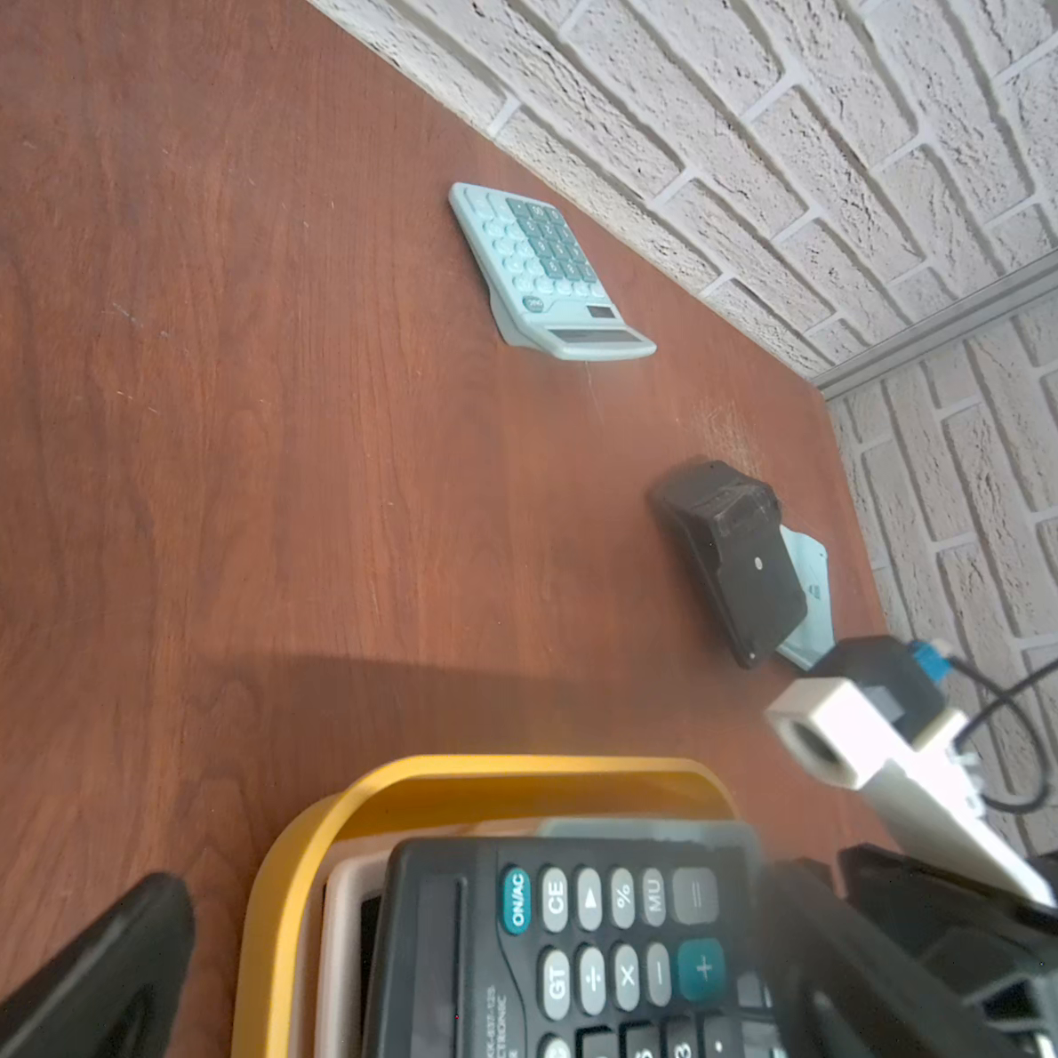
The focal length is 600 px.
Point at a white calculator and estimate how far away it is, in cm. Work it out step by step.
Location: (553, 311)
Endpoints: (467, 184), (593, 360)
Size in pixels = √((593 − 467)² + (360 − 184)²) = 216 px
Physical size ≈ 14.4 cm
Depth = focal length × physical size / size in pixels = 600 × 14.4 / 216 = 40.0 cm
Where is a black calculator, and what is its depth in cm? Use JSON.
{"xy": [558, 951], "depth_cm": 17.7}
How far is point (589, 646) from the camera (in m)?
0.369
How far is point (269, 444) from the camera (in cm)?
27.2
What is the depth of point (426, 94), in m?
0.432
